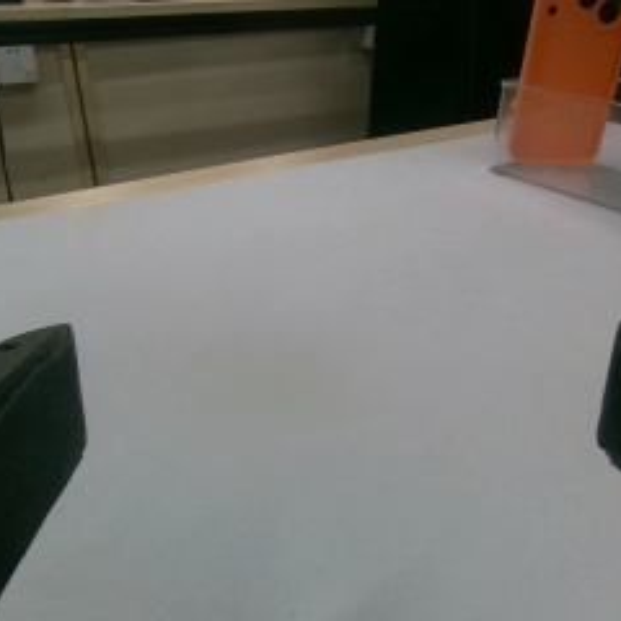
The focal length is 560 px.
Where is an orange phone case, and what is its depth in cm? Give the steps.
Position in the image: (580, 32)
Opposite edges: (521, 69), (615, 88)
Apparent span = sqrt((615 - 521)^2 + (88 - 69)^2) = 96 px
Physical span: about 7.4 cm
Distance = focal length * physical span / apparent span = 560 * 7.4 / 96 = 43.2 cm
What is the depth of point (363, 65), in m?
1.829
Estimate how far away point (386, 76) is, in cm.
144.6
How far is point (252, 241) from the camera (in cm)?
36.3
